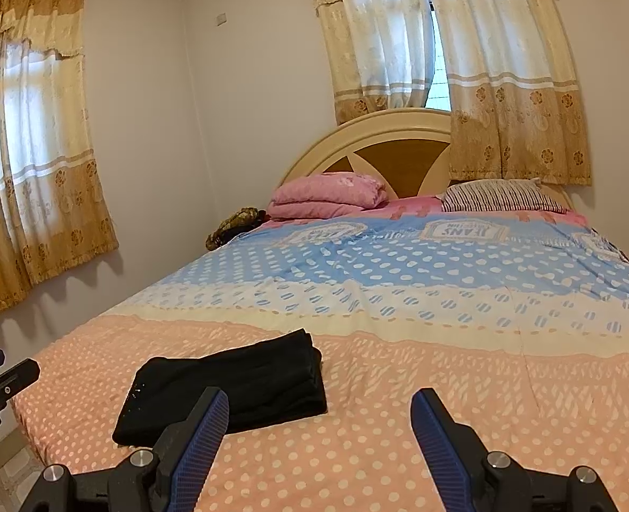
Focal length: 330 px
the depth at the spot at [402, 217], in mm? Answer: Depth: 1379 mm.
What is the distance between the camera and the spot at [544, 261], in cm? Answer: It's roughly 69.6 cm from the lens.
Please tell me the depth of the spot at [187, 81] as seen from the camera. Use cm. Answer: I'd estimate 218.2 cm.
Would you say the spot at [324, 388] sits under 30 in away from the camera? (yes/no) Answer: Yes
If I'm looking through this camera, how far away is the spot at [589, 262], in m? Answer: 0.635 m from the camera.
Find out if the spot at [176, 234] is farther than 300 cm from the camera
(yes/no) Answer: No
